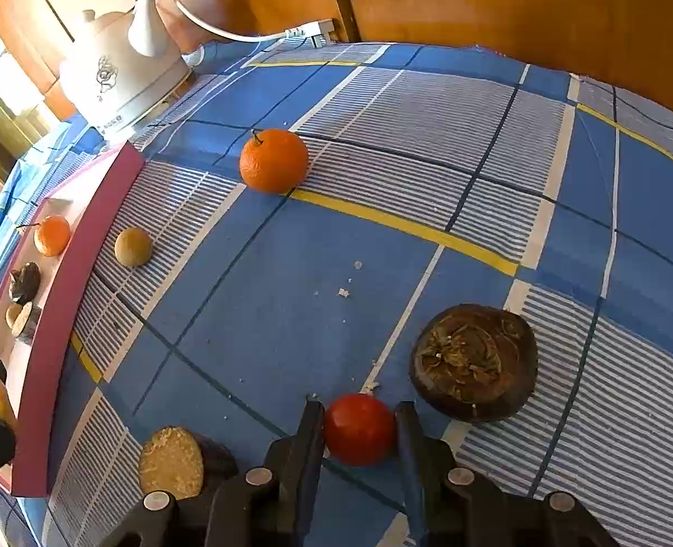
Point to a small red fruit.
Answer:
(359, 429)

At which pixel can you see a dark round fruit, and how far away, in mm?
(474,362), 100 mm

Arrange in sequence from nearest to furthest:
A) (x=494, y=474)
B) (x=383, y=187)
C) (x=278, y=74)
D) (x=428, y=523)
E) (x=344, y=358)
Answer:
(x=428, y=523)
(x=494, y=474)
(x=344, y=358)
(x=383, y=187)
(x=278, y=74)

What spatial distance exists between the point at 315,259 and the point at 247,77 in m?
0.270

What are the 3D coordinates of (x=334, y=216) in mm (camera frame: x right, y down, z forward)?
(-1, -30, 177)

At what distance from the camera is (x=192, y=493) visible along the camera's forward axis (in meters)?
0.094

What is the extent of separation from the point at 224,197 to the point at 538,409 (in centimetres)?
20.9

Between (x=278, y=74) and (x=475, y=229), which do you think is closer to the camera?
(x=475, y=229)

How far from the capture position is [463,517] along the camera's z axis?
0.189ft

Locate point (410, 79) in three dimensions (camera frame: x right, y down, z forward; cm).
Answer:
(5.4, -15.5, 23.3)

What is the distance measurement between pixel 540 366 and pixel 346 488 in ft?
0.290

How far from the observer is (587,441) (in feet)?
0.295

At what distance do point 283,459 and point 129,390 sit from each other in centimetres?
12.6

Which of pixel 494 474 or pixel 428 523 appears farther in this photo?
pixel 494 474

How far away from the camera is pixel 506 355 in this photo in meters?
0.098

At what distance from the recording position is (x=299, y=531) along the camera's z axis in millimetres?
59

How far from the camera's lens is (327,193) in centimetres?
18.7

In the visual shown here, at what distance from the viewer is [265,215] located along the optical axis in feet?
0.628

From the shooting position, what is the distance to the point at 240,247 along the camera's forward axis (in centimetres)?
18.4

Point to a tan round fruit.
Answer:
[132, 247]
